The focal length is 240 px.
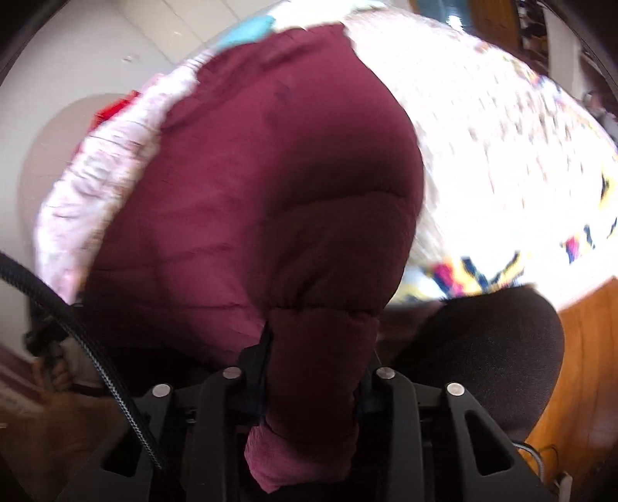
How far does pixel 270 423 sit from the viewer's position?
74mm

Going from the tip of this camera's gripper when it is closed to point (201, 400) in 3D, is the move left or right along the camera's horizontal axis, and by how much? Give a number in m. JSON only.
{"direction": "left", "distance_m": 0.034}

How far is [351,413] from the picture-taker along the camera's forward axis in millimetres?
73

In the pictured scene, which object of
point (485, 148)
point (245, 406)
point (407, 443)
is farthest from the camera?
point (485, 148)

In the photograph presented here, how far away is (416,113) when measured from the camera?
0.462 ft

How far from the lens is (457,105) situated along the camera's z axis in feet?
0.413

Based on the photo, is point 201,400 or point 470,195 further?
point 470,195

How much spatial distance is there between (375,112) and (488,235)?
4.49 inches

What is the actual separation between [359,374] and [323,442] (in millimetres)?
29

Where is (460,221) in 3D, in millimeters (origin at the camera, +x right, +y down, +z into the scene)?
(108, -31, 138)

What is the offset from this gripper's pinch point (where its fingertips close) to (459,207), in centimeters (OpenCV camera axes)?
(10.5, -7.7, 0.6)

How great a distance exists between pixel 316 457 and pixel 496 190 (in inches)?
7.12

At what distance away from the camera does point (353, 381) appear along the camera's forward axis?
0.077m

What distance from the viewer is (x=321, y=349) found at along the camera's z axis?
81mm

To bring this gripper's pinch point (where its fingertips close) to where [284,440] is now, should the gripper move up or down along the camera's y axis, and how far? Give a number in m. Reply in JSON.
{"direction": "down", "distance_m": 0.028}

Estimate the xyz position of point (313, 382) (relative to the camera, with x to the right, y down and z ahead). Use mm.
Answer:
(3, 41, 76)

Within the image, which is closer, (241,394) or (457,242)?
(241,394)

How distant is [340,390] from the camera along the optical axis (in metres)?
0.075

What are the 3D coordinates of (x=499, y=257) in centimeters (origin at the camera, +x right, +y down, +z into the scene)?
(13.5, -0.6, 12.5)

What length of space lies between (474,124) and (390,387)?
7.01 inches

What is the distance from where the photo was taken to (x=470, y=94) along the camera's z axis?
12.3 cm

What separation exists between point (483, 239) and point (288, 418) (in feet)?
0.524

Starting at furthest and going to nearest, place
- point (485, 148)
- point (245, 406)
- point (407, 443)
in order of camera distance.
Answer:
1. point (485, 148)
2. point (245, 406)
3. point (407, 443)

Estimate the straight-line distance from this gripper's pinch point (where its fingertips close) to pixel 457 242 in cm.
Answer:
12.1

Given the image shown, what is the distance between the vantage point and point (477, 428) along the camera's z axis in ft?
0.152

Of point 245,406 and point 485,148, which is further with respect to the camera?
point 485,148

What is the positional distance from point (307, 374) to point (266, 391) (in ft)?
0.058
